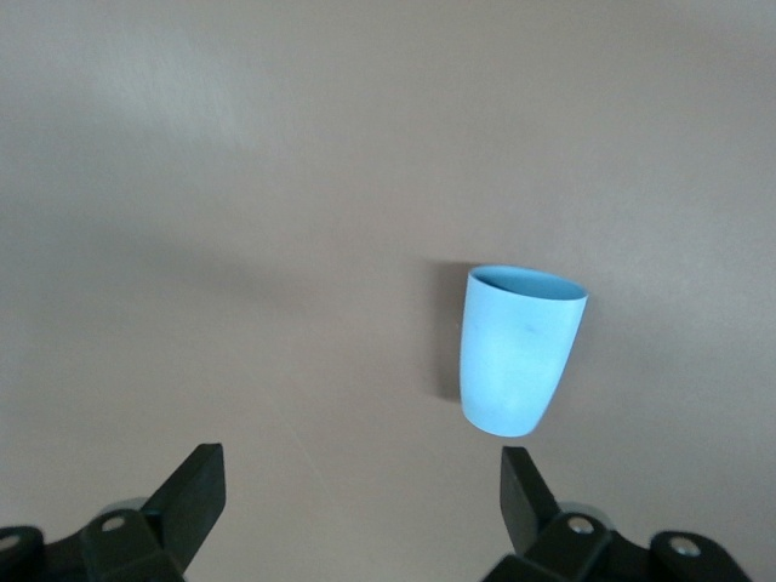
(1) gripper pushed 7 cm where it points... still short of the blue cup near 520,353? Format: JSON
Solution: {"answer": true}
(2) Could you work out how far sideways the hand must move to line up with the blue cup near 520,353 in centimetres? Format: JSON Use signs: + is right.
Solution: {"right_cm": 9.6}
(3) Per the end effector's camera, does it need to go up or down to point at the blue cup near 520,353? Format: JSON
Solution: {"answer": "up"}
